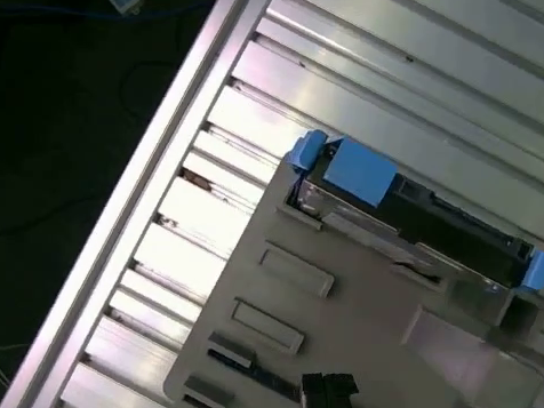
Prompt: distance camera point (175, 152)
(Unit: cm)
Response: 35cm

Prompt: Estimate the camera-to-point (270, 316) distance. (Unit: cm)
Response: 33cm

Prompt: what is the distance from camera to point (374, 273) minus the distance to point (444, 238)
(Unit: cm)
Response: 14cm

